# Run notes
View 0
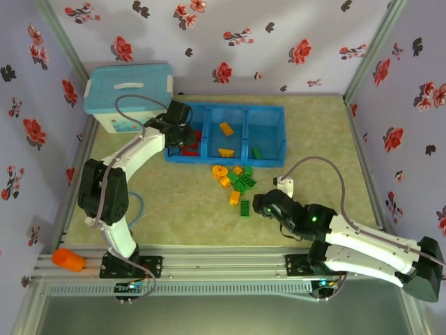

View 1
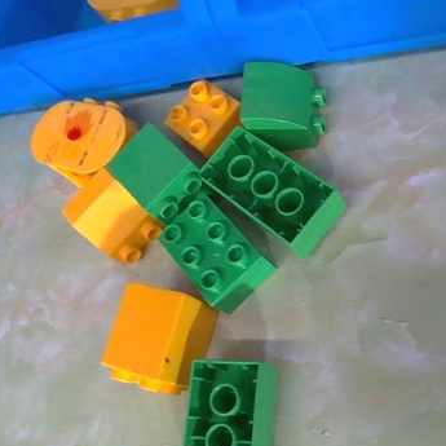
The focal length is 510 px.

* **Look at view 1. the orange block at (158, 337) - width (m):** 0.04
